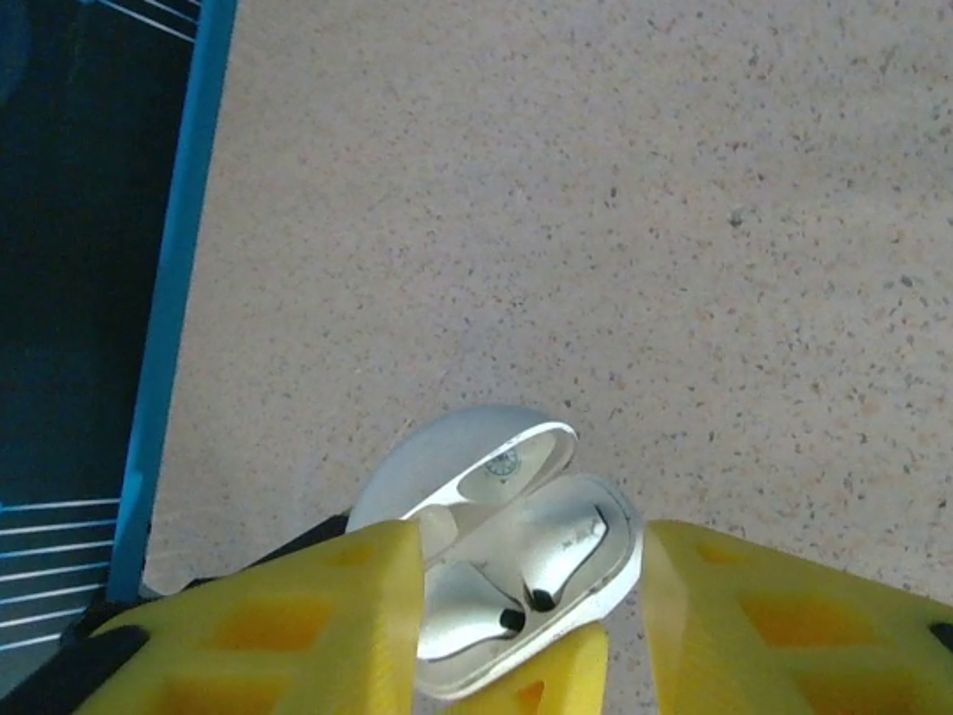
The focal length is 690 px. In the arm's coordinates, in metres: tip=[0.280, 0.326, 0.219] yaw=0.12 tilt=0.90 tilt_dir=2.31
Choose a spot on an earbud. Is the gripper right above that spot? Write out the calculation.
Earbud: pixel (469, 613)
Spot straight below the gripper: (628, 536)
Gap right in the image ≈ -0.021 m
Gap up in the image ≈ -0.012 m
Image right, in the arm's axes = (cos(yaw), sin(yaw)) = (cos(0.12), sin(0.12)) = (0.993, 0.120)
Image up, in the arm's axes = (-sin(yaw), cos(yaw)) = (-0.120, 0.993)
Move = gap right × image right + gap up × image up = -0.021 × (0.993, 0.120) + (-0.012) × (-0.120, 0.993) = (-0.019, -0.014) m
New position = tip + move = (0.280, 0.326) + (-0.019, -0.014) = (0.261, 0.312) m
Length of the move = √((-0.019)² + (-0.014)²) = 0.024 m
Lined up (within 0.02 m)? 0.024 ≥ 0.02, so no
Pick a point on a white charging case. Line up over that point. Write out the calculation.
White charging case: pixel (485, 485)
Spot straight below the gripper: (628, 536)
Gap right in the image ≈ -0.021 m
Gap up in the image ≈ 0.009 m
Image right, in the arm's axes = (cos(yaw), sin(yaw)) = (cos(0.12), sin(0.12)) = (0.993, 0.120)
Image up, in the arm's axes = (-sin(yaw), cos(yaw)) = (-0.120, 0.993)
Move = gap right × image right + gap up × image up = -0.021 × (0.993, 0.120) + 0.009 × (-0.120, 0.993) = (-0.022, 0.006) m
New position = tip + move = (0.280, 0.326) + (-0.022, 0.006) = (0.258, 0.332) m
Length of the move = √((-0.022)² + 0.006²) = 0.023 m
Lined up to begin with (within 0.02 m)? 0.023 ≥ 0.02, so no
